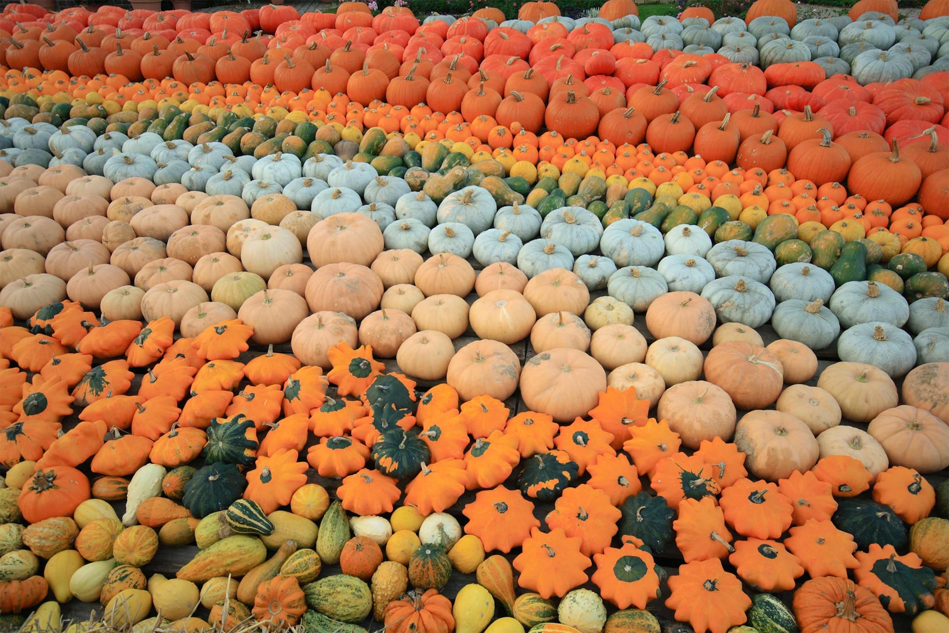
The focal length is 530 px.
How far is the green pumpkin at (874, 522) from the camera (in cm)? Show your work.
Endpoints: (833, 523), (904, 523)
Real span ≈ 33.9 cm
Span in the image = 904 - 833 = 71 px
Depth = focal length * real span / span in the image = 530 * 33.9 / 71 = 253.1 cm
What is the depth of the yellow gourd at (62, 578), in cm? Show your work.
Endpoints: (75, 550), (57, 601)
Real span ≈ 25.7 cm
Span in the image = sqrt((75 - 57)^2 + (601 - 550)^2) = 54 px
Depth = focal length * real span / span in the image = 530 * 25.7 / 54 = 252.2 cm
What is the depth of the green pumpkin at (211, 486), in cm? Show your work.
Endpoints: (184, 506), (243, 474)
Real span ≈ 34.4 cm
Span in the image = sqrt((243 - 184)^2 + (506 - 474)^2) = 67 px
Depth = focal length * real span / span in the image = 530 * 34.4 / 67 = 272.1 cm
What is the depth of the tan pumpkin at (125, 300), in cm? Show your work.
Endpoints: (100, 302), (140, 302)
Real span ≈ 30.4 cm
Span in the image = 140 - 100 = 40 px
Depth = focal length * real span / span in the image = 530 * 30.4 / 40 = 402.8 cm
